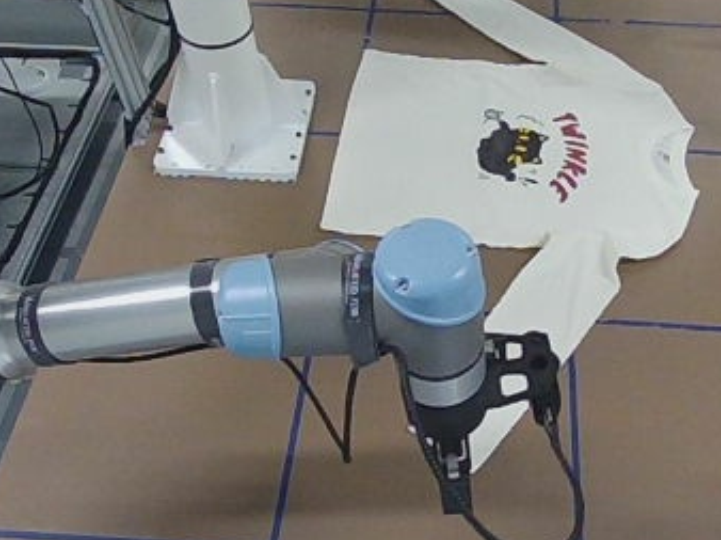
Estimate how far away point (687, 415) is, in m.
1.145
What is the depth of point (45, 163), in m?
2.433
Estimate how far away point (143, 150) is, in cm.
144.9
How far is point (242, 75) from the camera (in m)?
1.329
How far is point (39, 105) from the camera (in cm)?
260.5
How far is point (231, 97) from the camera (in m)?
1.346
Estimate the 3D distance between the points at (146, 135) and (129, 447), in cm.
63.5
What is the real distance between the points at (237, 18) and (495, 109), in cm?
51.4
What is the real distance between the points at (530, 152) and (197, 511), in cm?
85.7
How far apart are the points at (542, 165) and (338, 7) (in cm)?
63.8
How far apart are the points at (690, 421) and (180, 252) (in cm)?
85.0
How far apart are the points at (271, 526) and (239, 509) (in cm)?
5.4
